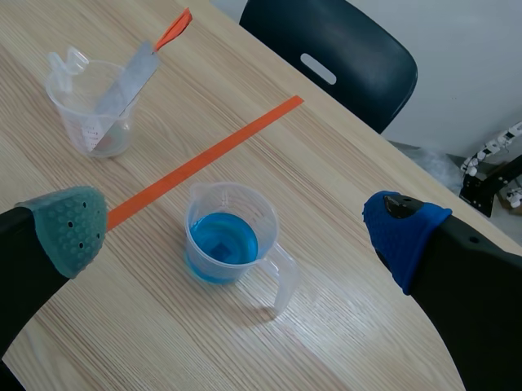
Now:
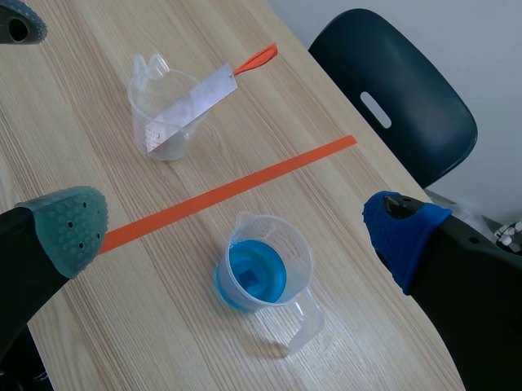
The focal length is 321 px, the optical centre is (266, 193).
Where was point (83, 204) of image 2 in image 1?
on the gripper
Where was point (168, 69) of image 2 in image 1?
[87, 61]
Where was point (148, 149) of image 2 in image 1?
[89, 148]
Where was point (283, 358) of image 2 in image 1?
[272, 319]
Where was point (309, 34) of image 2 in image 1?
[237, 9]
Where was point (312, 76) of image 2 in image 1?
[246, 46]
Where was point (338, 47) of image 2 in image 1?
[267, 14]
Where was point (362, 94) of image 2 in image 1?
[302, 56]
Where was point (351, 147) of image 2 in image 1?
[299, 106]
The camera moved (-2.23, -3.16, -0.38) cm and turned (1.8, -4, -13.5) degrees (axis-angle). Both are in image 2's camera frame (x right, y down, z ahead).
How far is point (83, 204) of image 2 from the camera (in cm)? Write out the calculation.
Same point in image 1: it moves with the camera, so can't triangulate
Depth ~ 9.7 cm
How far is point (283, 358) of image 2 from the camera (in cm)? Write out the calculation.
Same point in image 1: (272, 319)
Lens distortion: small
Corrected for the turn = (272, 319) rotated by (-1.8, 4, 13.5) degrees = (263, 331)
Shift in y = 331 - 358 = -27 px
Pixels from centre = 331 - 193 = 138 px
Depth = (focal length * move down - pixels from centre * move ahead) / shift = (321 * (-3.16) - 138 * (-0.38)) / (-27) = (-1014.36 - (-52.44)) / (-27) = -961.92 / (-27) = 35.6 cm
